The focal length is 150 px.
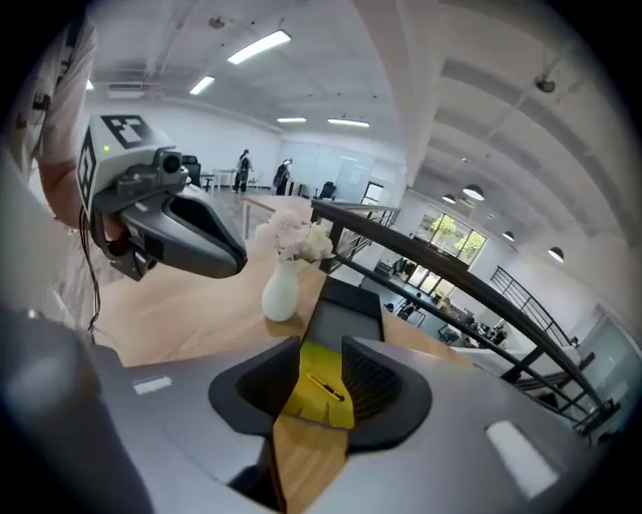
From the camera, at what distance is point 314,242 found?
0.286 meters

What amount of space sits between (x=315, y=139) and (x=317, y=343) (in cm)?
664.5

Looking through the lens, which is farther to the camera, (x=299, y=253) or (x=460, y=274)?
(x=460, y=274)

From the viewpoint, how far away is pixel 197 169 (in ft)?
6.760

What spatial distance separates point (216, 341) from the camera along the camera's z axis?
29.7cm

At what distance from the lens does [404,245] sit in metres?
0.605

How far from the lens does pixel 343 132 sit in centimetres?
433.4

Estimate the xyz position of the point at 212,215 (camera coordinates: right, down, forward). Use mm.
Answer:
(-100, -41, 118)

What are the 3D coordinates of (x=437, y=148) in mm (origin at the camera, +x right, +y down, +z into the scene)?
(3597, -3457, 3332)

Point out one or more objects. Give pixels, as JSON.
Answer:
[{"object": "knife", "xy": [325, 387]}]

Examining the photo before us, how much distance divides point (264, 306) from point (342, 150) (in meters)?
5.920

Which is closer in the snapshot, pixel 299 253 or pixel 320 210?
pixel 299 253

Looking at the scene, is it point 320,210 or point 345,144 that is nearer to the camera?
point 320,210

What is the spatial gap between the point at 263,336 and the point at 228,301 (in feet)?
0.510

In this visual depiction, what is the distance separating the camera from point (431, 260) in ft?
1.817

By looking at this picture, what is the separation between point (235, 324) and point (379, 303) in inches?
17.62

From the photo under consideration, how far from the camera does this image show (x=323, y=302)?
1.428ft

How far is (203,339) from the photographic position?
287 mm
